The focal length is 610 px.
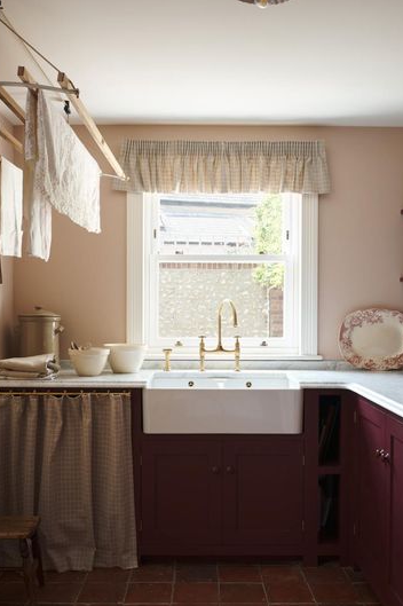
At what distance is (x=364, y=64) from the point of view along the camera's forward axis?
2911 mm

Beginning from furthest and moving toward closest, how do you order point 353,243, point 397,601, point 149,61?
point 353,243, point 149,61, point 397,601

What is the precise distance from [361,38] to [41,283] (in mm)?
2244

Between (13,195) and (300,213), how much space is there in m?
1.69

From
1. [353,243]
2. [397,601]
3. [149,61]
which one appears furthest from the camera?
[353,243]

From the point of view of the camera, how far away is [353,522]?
302cm

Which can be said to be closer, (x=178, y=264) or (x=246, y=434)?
(x=246, y=434)

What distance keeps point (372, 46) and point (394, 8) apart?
309mm

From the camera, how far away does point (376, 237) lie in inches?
149

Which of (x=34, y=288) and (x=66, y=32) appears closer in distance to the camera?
(x=66, y=32)

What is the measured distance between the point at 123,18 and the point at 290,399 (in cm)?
187

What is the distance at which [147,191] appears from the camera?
376cm

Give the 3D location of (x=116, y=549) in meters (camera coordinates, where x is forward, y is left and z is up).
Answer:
(3.05, 0.43, -1.24)

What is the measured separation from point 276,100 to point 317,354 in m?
1.50

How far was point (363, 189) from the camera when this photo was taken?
12.4 ft

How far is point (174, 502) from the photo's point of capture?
307cm

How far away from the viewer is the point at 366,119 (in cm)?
366

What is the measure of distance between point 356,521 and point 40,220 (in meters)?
2.08

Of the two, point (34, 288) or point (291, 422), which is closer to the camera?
point (291, 422)

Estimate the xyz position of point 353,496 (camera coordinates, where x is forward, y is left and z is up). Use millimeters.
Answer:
(3026, -766, -978)

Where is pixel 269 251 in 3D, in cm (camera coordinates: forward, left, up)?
(388, -43, 32)

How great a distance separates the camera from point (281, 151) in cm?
377

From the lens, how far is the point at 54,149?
8.05 ft
